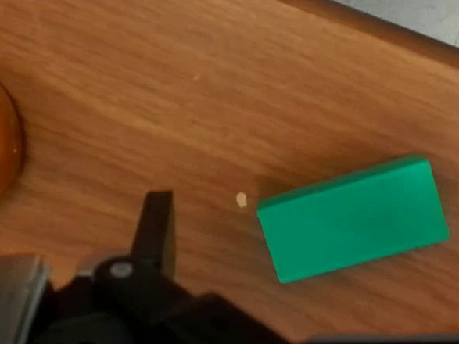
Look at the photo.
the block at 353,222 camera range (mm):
194
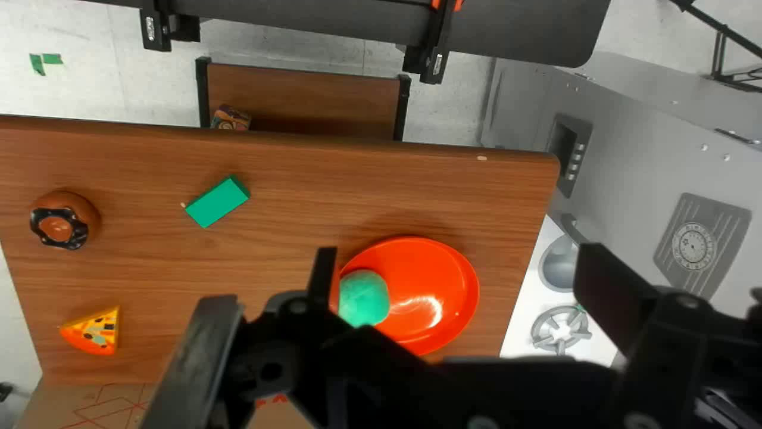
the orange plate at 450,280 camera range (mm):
533
